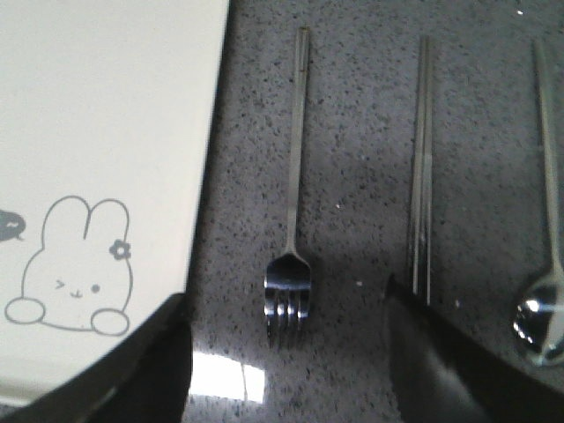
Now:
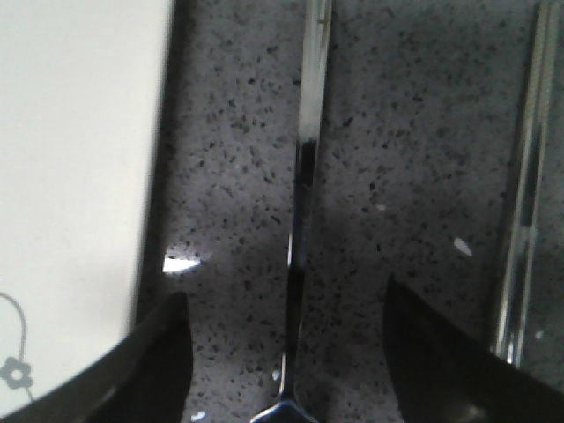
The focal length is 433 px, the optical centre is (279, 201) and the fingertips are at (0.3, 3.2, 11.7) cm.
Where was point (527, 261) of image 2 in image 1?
[427, 168]
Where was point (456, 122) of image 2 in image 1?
[382, 101]
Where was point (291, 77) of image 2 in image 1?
[287, 78]
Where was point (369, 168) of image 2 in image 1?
[334, 126]
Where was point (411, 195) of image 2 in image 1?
[359, 141]
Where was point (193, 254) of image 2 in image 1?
[231, 177]
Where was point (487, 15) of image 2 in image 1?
[394, 44]
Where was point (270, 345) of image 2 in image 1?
[278, 232]
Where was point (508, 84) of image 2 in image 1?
[409, 79]
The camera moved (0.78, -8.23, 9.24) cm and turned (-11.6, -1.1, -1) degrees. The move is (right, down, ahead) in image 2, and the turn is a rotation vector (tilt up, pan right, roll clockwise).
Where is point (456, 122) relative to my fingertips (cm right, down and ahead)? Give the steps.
In image 1: (382, 101)
Lens distortion: small
Corrected for the turn = (382, 101) rotated by (11.6, 1.1, 1) degrees = (401, 4)
Parallax in y = 4 − 122 = -118 px
Pixels from centre = 4 − 201 = -197 px
Depth = (focal length × move down − pixels from centre × move ahead) / parallax = (433 × (-8.23) − (-197) × 9.24) / (-118) = (-3563.59 − (-1820.28)) / (-118) = -1743.31 / (-118) = 14.8 cm
Right of the camera = (x − centre x) × depth / focal length = (456 − 279) × 14.8 / 433 = 6.0 cm
Down from the camera = (y − centre y) × depth / focal length = (122 − 201) × 14.8 / 433 = -2.7 cm
From the fingertips = (right, down, depth) − fingertips = (6.0, -2.7, 14.8) − (0.3, 3.2, 11.7) = (5.7, -5.9, 3.1) cm
If I closed now, would that point be between the fingertips? no
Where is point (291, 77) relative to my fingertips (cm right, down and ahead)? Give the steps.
In image 1: (287, 78)
Lens distortion: small
Corrected for the turn = (287, 78) rotated by (11.6, 1.1, 1) degrees = (300, -24)
Parallax in y = -24 − 77 = -101 px
Pixels from centre = -24 − 201 = -225 px
Depth = (focal length × move down − pixels from centre × move ahead) / parallax = (433 × (-8.23) − (-225) × 9.24) / (-101) = (-3563.59 − (-2079)) / (-101) = -1484.59 / (-101) = 14.7 cm
Right of the camera = (x − centre x) × depth / focal length = (291 − 279) × 14.7 / 433 = 0.4 cm
Down from the camera = (y − centre y) × depth / focal length = (77 − 201) × 14.7 / 433 = -4.2 cm
From the fingertips = (right, down, depth) − fingertips = (0.4, -4.2, 14.7) − (0.3, 3.2, 11.7) = (0.1, -7.4, 3.0) cm
If I closed now, would that point be between the fingertips? no
